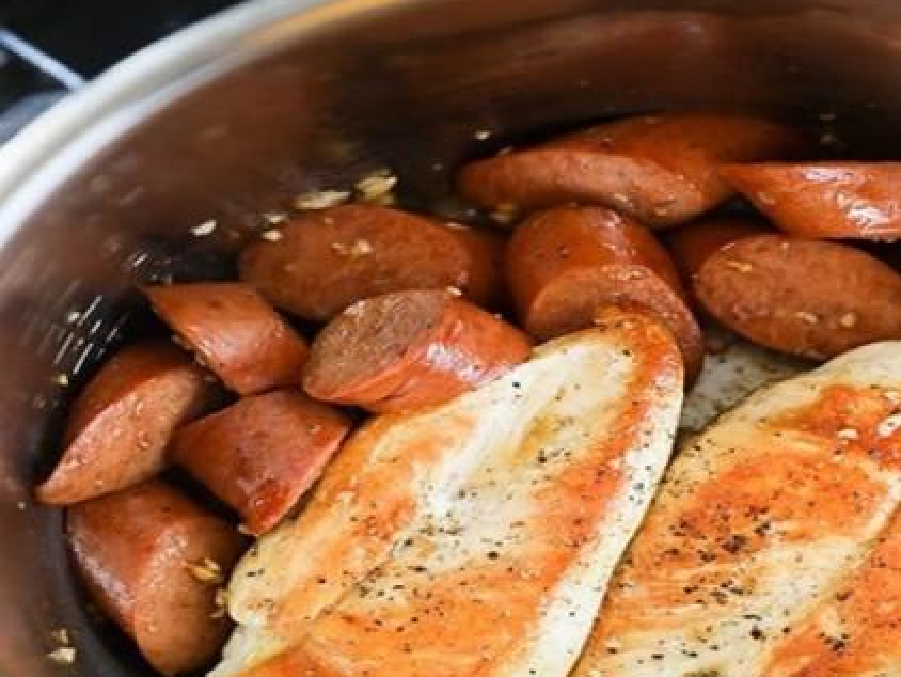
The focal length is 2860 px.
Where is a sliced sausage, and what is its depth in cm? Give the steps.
Location: (630, 167)
Edges: (455, 184), (801, 142)
Apparent size = √((801 - 455)² + (184 - 142)²) = 349 px
Physical size ≈ 6.2 cm
Distance = focal length × physical size / apparent size = 2860 × 6.2 / 349 = 50.8 cm
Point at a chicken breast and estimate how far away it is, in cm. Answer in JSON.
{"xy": [816, 562], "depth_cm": 50.2}
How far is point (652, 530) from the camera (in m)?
0.510
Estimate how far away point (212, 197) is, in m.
0.505
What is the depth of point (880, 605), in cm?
49.9
